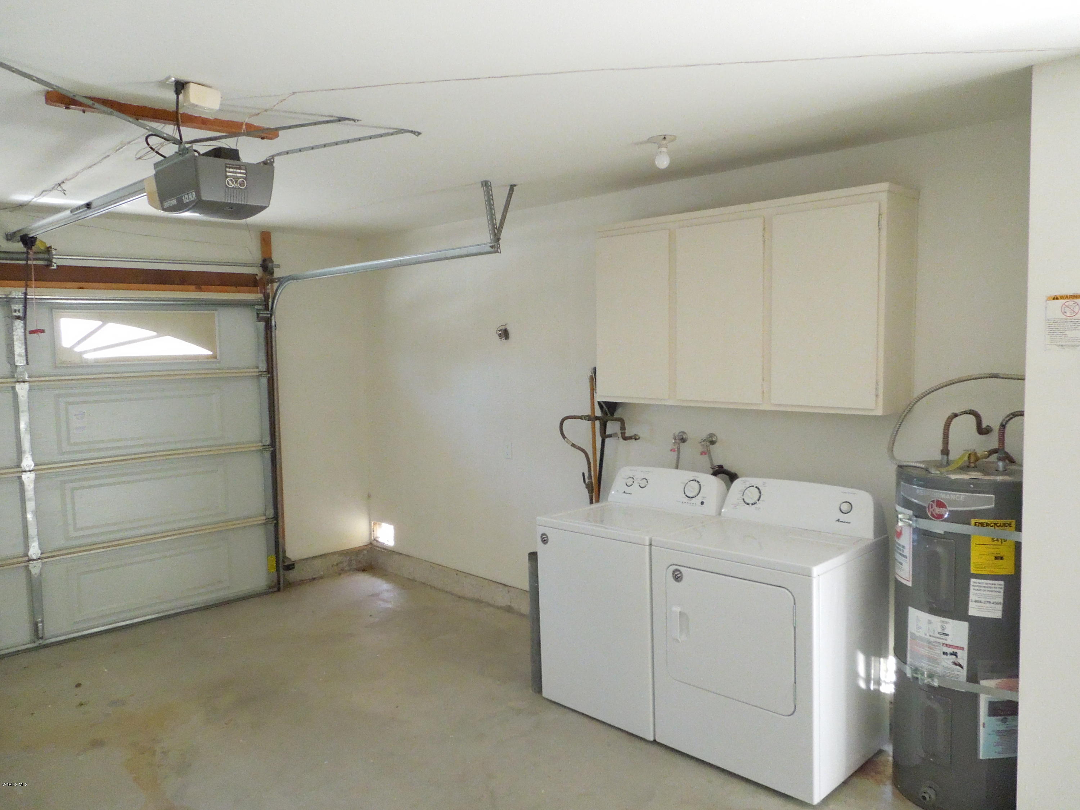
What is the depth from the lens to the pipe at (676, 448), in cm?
425.9
